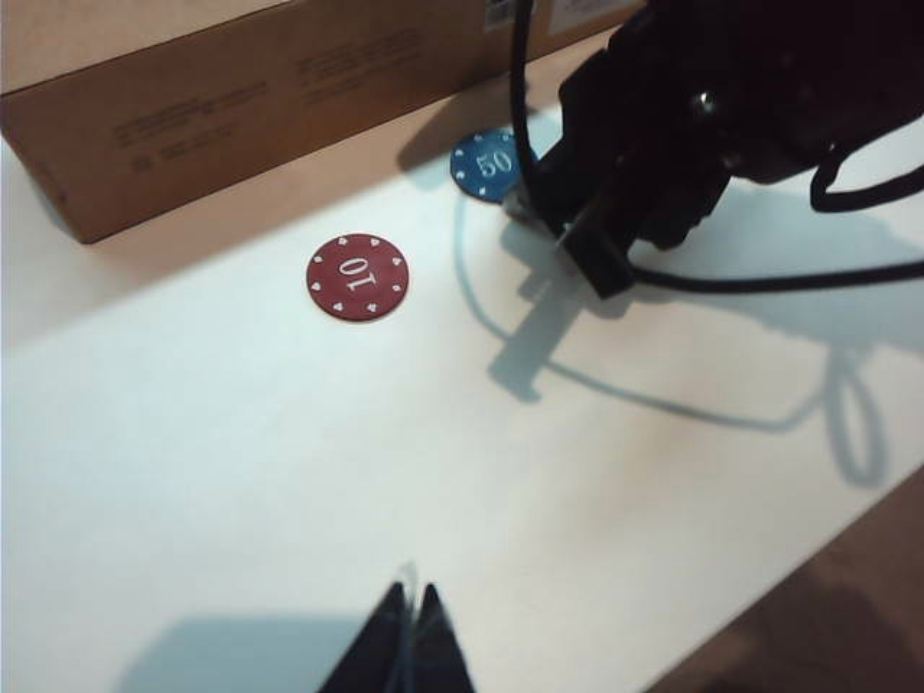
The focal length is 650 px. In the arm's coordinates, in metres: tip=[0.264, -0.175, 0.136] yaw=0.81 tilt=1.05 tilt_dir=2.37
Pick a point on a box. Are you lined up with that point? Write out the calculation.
Box: pixel (136, 121)
Where the gripper would land if lowered straight down: (429, 681)
Gap right in the image ~ -0.108 m
Gap up in the image ~ 0.165 m
Image right, in the arm's axes = (cos(yaw), sin(yaw)) = (cos(0.81), sin(0.81)) = (0.689, 0.724)
Image up, in the arm's axes = (-sin(yaw), cos(yaw)) = (-0.724, 0.689)
Move = gap right * image right + gap up * image up = -0.108 * (0.689, 0.724) + 0.165 * (-0.724, 0.689) = (-0.194, 0.035) m
New position = tip + move = (0.264, -0.175) + (-0.194, 0.035) = (0.070, -0.140) m
Distance to move = sqrt((-0.194)**2 + 0.035**2) = 0.197 m
Lined up (within 0.02 m)? 0.197 >= 0.02, so no
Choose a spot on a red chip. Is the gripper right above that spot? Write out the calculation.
Red chip: pixel (357, 275)
Where the gripper would land if lowered straight down: (429, 681)
Gap right in the image ~ -0.036 m
Gap up in the image ~ 0.137 m
Image right, in the arm's axes = (cos(yaw), sin(yaw)) = (cos(0.81), sin(0.81)) = (0.689, 0.724)
Image up, in the arm's axes = (-sin(yaw), cos(yaw)) = (-0.724, 0.689)
Move = gap right * image right + gap up * image up = -0.036 * (0.689, 0.724) + 0.137 * (-0.724, 0.689) = (-0.124, 0.068) m
New position = tip + move = (0.264, -0.175) + (-0.124, 0.068) = (0.140, -0.107) m
Distance to move = sqrt((-0.124)**2 + 0.068**2) = 0.141 m
Lined up (within 0.02 m)? 0.141 >= 0.02, so no
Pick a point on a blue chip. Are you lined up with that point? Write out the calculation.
Blue chip: pixel (482, 159)
Where the gripper would land if lowered straight down: (429, 681)
Gap right in the image ~ 0.012 m
Gap up in the image ~ 0.201 m
Image right, in the arm's axes = (cos(yaw), sin(yaw)) = (cos(0.81), sin(0.81)) = (0.689, 0.724)
Image up, in the arm's axes = (-sin(yaw), cos(yaw)) = (-0.724, 0.689)
Move = gap right * image right + gap up * image up = 0.012 * (0.689, 0.724) + 0.201 * (-0.724, 0.689) = (-0.137, 0.147) m
New position = tip + move = (0.264, -0.175) + (-0.137, 0.147) = (0.127, -0.028) m
Distance to move = sqrt((-0.137)**2 + 0.147**2) = 0.201 m
Lined up (within 0.02 m)? 0.201 >= 0.02, so no
